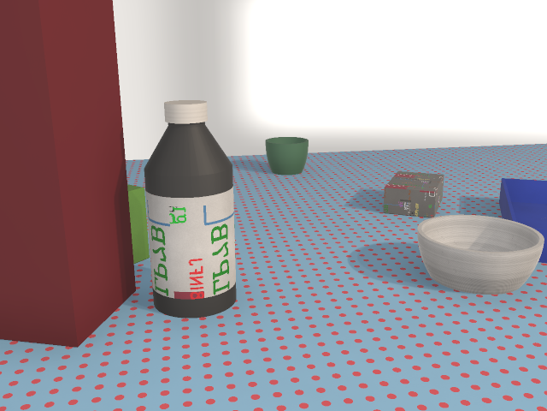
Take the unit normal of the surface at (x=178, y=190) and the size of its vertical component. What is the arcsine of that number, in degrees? Approx. 0 degrees
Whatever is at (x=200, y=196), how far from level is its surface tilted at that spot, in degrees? Approx. 89 degrees
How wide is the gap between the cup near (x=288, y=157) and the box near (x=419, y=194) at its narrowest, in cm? Approx. 16.5 centimetres
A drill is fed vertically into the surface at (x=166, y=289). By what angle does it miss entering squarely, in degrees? Approx. 90 degrees
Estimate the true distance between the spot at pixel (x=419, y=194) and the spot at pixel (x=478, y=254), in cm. Approx. 21.5 centimetres
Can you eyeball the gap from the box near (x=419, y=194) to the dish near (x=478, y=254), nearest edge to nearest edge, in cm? Approx. 11.3 centimetres
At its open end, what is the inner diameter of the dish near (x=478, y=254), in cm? Approx. 9.2 centimetres
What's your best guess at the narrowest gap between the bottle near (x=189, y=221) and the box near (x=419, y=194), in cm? Approx. 26.0 centimetres
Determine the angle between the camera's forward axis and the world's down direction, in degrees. Approx. 74 degrees
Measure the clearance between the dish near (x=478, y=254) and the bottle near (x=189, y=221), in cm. Approx. 15.3 centimetres
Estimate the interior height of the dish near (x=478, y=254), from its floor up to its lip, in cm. Approx. 3.4 centimetres
